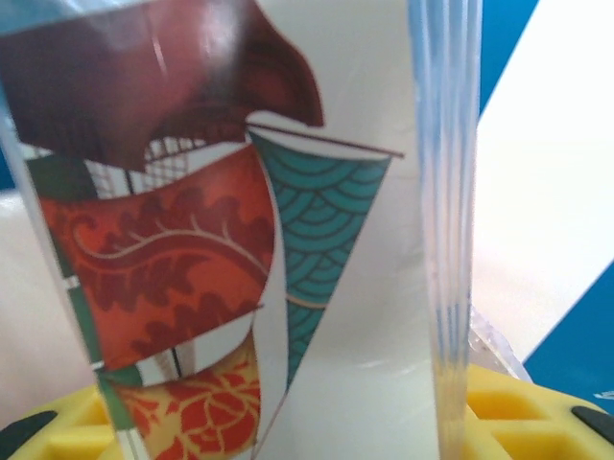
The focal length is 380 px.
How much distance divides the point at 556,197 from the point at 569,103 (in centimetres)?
6.2

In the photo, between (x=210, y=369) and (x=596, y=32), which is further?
(x=596, y=32)

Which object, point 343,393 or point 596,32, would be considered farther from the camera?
point 596,32

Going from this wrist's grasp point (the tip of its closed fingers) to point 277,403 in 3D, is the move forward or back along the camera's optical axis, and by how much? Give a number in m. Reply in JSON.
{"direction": "back", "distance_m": 0.041}

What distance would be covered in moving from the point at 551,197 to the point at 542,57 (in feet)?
0.298

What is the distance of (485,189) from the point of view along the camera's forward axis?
264 millimetres

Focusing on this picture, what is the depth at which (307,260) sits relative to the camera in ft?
0.163

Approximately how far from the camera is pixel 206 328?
0.051 metres

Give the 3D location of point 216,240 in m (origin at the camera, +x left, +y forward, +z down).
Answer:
(0.012, 0.049, 0.001)

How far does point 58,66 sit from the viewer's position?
0.045 meters

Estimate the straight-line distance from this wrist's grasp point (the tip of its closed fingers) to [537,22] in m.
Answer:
0.234

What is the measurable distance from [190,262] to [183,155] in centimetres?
1.4

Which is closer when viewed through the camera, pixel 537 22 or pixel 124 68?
pixel 124 68

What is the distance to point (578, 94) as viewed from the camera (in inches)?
8.75

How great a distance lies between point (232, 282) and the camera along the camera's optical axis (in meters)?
0.050

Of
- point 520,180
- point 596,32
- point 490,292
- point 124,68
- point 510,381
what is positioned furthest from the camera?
point 490,292

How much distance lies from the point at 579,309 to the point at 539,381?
0.082 meters

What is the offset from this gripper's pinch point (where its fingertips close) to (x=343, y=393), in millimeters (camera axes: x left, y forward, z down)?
(-3, -42, -12)

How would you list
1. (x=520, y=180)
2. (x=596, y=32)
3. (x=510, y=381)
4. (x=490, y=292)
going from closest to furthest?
(x=510, y=381), (x=596, y=32), (x=520, y=180), (x=490, y=292)

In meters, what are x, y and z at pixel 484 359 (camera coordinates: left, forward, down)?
(-0.075, 0.159, 0.055)

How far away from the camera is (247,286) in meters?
0.050

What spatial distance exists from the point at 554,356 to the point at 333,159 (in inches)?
13.54

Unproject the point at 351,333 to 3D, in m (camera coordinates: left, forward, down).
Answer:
(-0.006, 0.052, 0.014)

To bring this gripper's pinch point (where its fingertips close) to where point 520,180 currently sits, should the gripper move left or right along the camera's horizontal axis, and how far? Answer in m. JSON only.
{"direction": "right", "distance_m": 0.143}

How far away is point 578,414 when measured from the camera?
0.061m

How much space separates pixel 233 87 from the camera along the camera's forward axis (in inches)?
1.83

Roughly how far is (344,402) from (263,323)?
1.6cm
